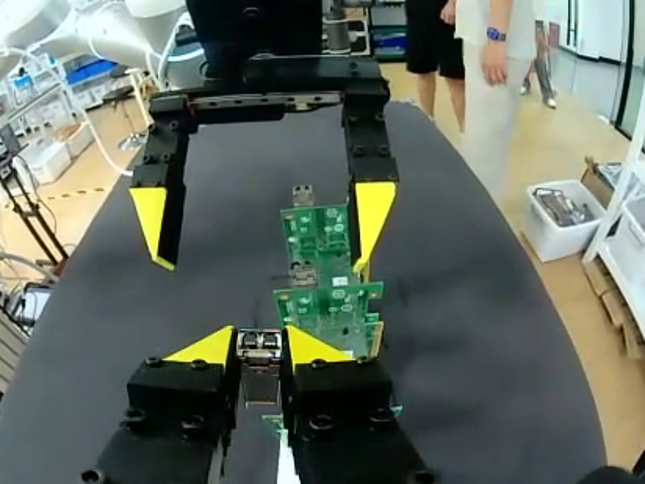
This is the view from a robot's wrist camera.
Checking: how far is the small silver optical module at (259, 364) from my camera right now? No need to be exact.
Around 4 inches.
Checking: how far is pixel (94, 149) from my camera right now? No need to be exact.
Around 99 inches.
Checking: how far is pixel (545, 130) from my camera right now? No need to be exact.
Around 81 inches.
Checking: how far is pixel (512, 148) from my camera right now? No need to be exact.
Around 76 inches.
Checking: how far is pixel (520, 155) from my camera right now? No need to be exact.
Around 73 inches.
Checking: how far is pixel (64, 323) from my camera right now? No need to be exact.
Around 14 inches.
